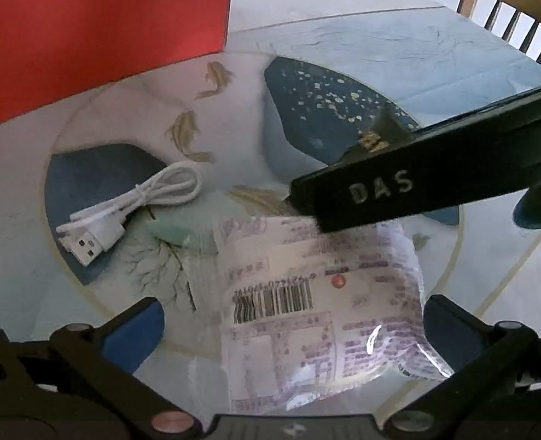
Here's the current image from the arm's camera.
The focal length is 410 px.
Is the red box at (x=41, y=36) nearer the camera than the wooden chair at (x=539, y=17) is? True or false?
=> true
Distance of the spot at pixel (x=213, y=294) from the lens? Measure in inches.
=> The camera sees the spot at pixel (x=213, y=294) at a depth of 6.7 inches.
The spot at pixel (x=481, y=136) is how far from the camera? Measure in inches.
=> The distance between the lens and the spot at pixel (x=481, y=136) is 3.5 inches.
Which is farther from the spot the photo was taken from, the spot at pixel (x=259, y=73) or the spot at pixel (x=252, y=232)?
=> Between the spot at pixel (x=259, y=73) and the spot at pixel (x=252, y=232), the object deeper in the scene is the spot at pixel (x=259, y=73).
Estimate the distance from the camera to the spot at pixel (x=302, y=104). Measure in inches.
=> From the lens, the spot at pixel (x=302, y=104) is about 10.6 inches away.
